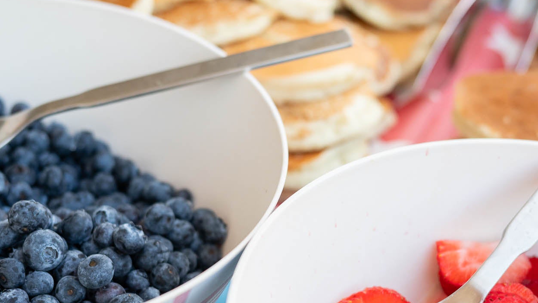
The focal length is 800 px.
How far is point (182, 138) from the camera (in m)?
0.360
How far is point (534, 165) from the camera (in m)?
0.302
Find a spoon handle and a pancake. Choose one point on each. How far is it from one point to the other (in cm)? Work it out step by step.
Spoon handle: pixel (196, 72), depth ≈ 33.0 cm
Pancake: pixel (527, 104), depth ≈ 45.1 cm
Offset across the image ≈ 17.5 cm
Depth offset = 45.1 - 33.0 = 12.1 cm
Total distance = √(offset across the image² + depth offset²) = √(17.5² + 12.1²) = 21.3 cm
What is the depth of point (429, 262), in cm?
31.5
